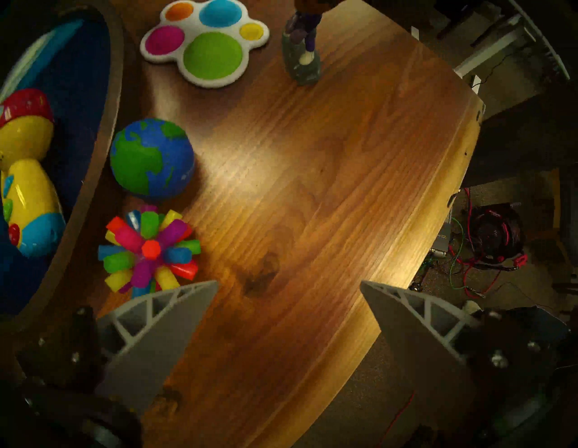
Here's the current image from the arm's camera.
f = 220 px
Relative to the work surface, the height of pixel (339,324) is 0.0 in.
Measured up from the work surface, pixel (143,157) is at 2.5 in.
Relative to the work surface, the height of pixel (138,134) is 2.5 in.
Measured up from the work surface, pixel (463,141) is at 0.0 in.
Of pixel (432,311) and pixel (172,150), pixel (172,150) is lower.
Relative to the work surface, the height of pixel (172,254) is 2.1 in.
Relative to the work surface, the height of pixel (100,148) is 1.8 in.
